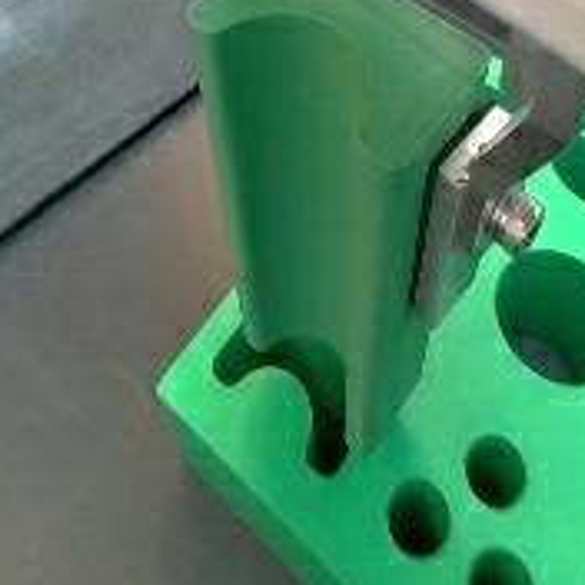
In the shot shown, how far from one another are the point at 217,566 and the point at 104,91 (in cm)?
24.0

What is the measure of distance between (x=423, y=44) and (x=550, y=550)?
133 millimetres

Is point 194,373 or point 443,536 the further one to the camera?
point 194,373

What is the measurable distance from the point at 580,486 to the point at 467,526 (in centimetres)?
4.3

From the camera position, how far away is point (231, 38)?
0.396 ft

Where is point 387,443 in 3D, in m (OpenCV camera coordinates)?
(0.035, 0.042, 0.190)

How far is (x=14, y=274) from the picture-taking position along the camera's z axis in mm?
310

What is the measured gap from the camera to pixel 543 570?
165mm

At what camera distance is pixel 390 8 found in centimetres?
11.9

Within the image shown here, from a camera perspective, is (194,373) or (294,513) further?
(194,373)

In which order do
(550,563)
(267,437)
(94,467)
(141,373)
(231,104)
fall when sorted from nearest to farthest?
(231,104) < (550,563) < (267,437) < (94,467) < (141,373)

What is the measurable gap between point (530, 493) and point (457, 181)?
114 millimetres

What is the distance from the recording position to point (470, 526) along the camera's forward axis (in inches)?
6.85

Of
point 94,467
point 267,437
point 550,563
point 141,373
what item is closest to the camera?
point 550,563

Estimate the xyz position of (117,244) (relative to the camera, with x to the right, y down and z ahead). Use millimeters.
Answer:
(-103, -21, 315)

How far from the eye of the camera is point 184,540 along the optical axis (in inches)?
9.08

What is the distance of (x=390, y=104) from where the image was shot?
105mm

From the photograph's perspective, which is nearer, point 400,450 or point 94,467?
point 400,450

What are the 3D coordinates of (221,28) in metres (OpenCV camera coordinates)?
(-0.016, -0.045, 0.119)

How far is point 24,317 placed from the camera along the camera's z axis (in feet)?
0.968

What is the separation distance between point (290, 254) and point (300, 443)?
6.0cm

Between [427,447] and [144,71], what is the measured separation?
27.4cm

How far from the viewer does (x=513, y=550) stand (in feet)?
0.555
